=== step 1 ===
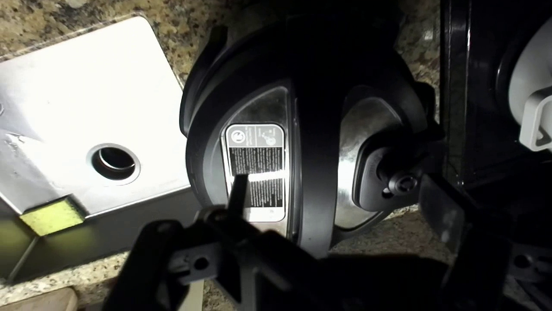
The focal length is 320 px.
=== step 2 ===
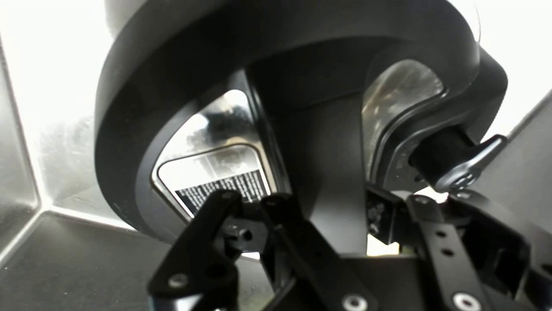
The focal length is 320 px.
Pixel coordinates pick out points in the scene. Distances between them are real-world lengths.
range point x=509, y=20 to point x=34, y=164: 407 millimeters.
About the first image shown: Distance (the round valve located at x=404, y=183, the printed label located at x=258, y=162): 119 millimeters.
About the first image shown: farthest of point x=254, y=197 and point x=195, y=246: Point x=254, y=197.
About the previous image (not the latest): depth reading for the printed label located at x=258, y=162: 271 millimeters.
